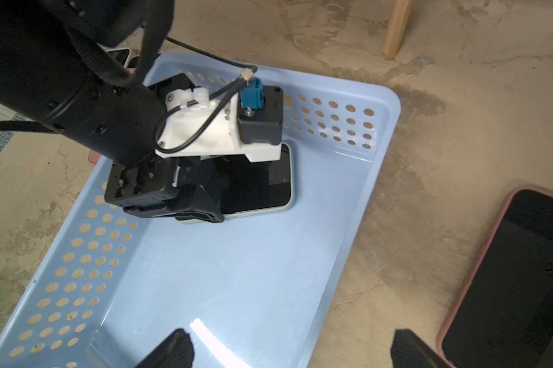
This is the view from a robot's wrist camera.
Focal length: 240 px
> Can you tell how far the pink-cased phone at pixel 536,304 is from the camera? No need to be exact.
About 181 millimeters from the camera.
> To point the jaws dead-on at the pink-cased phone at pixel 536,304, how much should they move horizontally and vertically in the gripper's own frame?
The gripper should go 185 millimeters to the right and 53 millimeters down.
